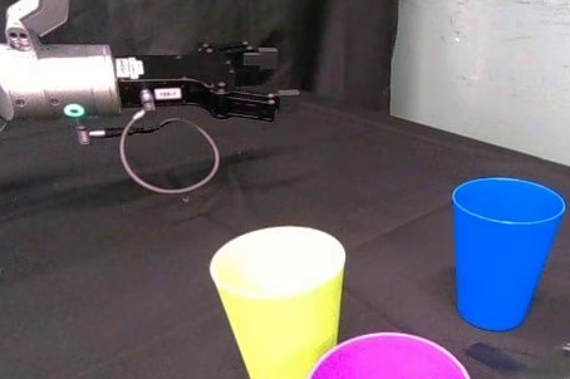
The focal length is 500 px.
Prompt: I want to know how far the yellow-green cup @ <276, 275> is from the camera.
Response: The estimated depth of the yellow-green cup @ <276, 275> from the camera is 26.5 centimetres.

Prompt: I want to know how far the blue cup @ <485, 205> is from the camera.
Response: The estimated depth of the blue cup @ <485, 205> from the camera is 32.1 centimetres.

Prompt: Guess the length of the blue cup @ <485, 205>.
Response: Judging from the image, the blue cup @ <485, 205> is about 9.5 centimetres long.

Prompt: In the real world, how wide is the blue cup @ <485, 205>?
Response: The true width of the blue cup @ <485, 205> is 5.3 centimetres.

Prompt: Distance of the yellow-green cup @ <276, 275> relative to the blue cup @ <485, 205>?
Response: Going straight from the blue cup @ <485, 205> to the yellow-green cup @ <276, 275> covers 14.5 centimetres.

